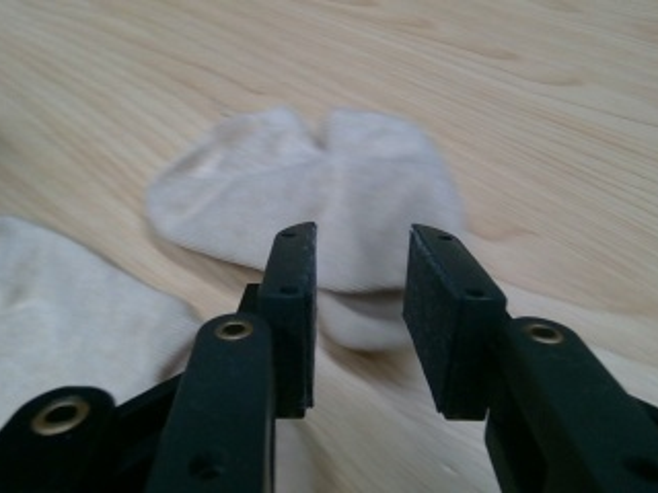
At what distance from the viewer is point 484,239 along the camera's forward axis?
0.17 meters

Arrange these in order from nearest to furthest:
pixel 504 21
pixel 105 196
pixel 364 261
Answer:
pixel 364 261 → pixel 105 196 → pixel 504 21

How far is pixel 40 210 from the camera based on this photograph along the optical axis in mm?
180

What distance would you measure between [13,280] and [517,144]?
0.678 ft

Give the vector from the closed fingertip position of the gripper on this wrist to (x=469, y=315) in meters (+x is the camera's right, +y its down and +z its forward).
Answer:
(0.015, 0.005, -0.039)

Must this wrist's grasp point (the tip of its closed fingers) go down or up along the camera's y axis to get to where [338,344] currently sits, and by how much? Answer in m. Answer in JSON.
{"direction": "down", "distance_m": 0.024}

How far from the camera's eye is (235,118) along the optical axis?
200 mm

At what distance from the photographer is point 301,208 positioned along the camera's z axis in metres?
0.15

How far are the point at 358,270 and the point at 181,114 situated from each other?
0.13 m

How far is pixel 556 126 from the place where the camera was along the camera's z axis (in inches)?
7.80

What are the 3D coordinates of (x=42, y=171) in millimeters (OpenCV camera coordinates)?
(-124, -32, 191)

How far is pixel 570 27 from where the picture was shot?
236 mm

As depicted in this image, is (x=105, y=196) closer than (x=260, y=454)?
No

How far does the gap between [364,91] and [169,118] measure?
0.09m

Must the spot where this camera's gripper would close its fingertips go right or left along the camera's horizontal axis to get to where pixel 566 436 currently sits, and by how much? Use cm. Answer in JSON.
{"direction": "right", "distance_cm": 1.9}

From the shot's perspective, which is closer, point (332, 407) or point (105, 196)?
point (332, 407)

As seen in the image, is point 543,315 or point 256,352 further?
point 543,315

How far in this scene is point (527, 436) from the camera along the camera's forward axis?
6.3 centimetres

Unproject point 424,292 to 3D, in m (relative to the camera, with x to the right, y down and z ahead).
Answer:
(0.019, 0.009, 0.088)

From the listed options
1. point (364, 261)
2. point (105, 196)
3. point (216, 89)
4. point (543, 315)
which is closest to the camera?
point (364, 261)

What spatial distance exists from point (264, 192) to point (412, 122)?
7.8 cm

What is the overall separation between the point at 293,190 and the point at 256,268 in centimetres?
3.1

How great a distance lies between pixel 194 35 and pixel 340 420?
0.690 feet

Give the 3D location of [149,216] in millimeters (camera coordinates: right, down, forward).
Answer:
(-71, -12, 176)

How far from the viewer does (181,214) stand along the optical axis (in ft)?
0.57

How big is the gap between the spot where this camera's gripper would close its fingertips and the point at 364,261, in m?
0.02

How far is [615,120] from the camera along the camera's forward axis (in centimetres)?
20.0
